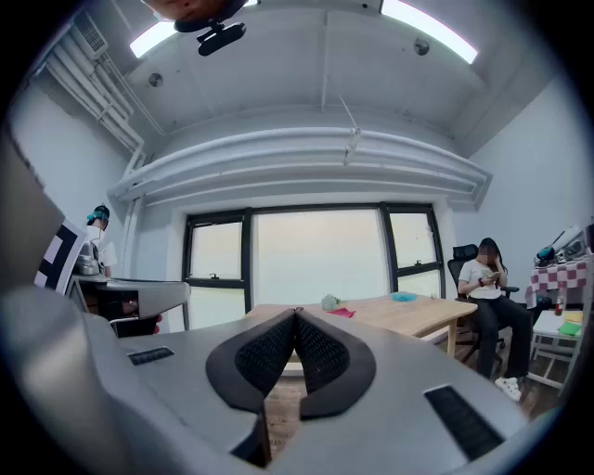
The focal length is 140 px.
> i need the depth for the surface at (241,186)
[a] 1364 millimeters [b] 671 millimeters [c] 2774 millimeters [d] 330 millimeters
[a]
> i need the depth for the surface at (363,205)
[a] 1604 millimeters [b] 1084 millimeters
[a]
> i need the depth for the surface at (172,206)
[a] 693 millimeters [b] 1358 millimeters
[b]
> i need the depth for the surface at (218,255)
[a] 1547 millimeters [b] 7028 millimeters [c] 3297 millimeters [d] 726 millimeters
[a]
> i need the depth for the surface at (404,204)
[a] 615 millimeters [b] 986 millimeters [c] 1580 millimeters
[c]
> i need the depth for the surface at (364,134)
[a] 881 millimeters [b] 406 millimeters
[a]
